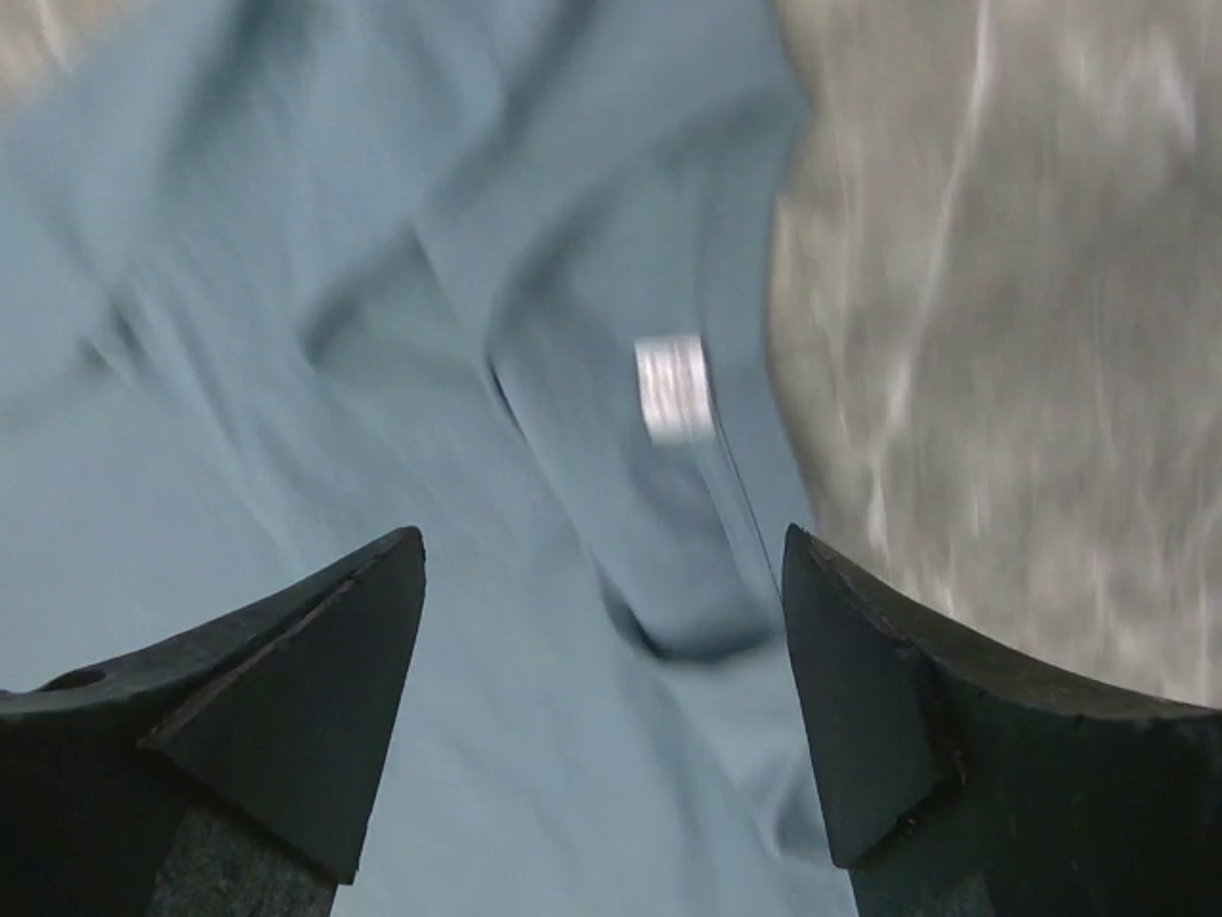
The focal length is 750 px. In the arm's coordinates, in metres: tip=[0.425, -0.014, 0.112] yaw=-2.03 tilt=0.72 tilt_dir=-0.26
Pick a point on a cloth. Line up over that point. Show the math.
Cloth: at (346, 258)
Where the gripper would land: (666, 460)
Offset right in the image ≈ -0.107 m
Offset up in the image ≈ 0.065 m
Image right, in the arm's axes = (cos(yaw), sin(yaw)) = (cos(-2.03), sin(-2.03)) = (-0.443, -0.896)
Image up, in the arm's axes = (-sin(yaw), cos(yaw)) = (0.896, -0.443)
Move = offset right · image right + offset up · image up = -0.107 · (-0.443, -0.896) + 0.065 · (0.896, -0.443) = (0.106, 0.067) m
Target = tip + move = (0.425, -0.014) + (0.106, 0.067) = (0.531, 0.053) m
Length of the move = √(0.106² + 0.067²) = 0.125 m
Lined up to begin with (within 0.02 m)? 0.125 ≥ 0.02, so no
